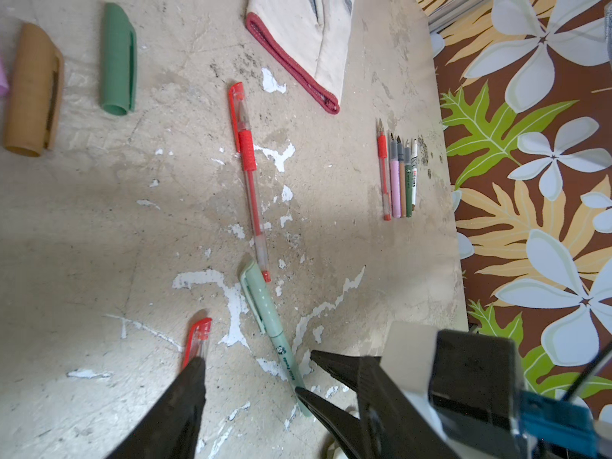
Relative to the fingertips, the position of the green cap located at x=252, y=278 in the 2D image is higher.
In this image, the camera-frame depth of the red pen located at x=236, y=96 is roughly 20.0 centimeters.
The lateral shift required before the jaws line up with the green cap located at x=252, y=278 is 2.0 centimeters left.
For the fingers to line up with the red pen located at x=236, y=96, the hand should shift 3.3 centimeters left.
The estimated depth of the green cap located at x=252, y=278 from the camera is 18.7 centimeters.
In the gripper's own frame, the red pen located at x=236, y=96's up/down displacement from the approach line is 8.3 centimeters up.
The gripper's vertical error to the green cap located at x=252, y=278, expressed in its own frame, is 2.8 centimeters down.
